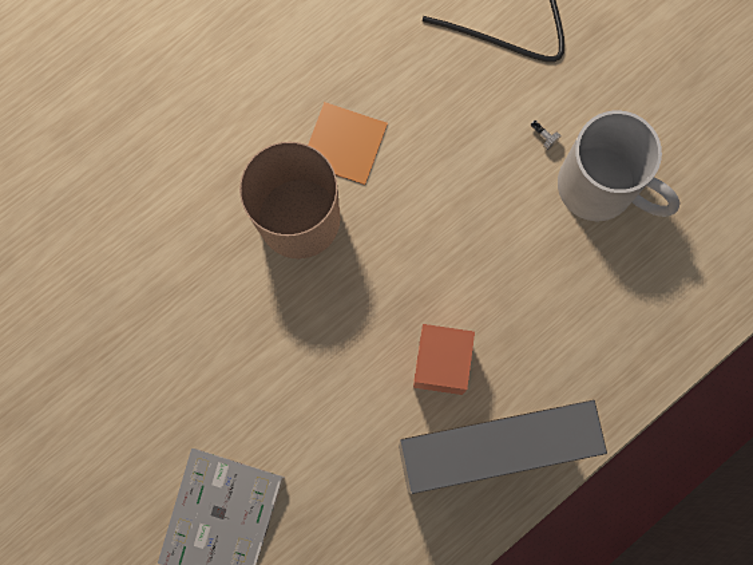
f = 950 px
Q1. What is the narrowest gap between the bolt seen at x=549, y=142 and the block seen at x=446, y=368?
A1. 19.9 cm

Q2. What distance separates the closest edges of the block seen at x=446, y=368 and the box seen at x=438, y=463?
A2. 3.5 cm

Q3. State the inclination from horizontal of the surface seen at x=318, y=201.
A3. 0 deg

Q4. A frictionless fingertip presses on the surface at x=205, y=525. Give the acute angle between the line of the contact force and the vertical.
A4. 12 deg

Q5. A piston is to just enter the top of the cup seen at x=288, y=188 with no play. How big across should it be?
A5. 8.2 cm

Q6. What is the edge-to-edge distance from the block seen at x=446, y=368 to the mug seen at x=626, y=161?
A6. 16.0 cm

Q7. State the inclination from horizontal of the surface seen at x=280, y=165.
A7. 88 deg

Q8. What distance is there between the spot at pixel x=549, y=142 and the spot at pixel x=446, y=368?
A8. 24.7 cm

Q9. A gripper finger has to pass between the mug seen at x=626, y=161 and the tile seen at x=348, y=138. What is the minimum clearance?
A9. 17.3 cm

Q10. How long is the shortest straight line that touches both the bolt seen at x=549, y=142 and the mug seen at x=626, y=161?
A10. 1.8 cm

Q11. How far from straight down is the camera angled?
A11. 12 deg

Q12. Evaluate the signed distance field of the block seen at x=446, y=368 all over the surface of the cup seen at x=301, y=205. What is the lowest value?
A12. 12.0 cm

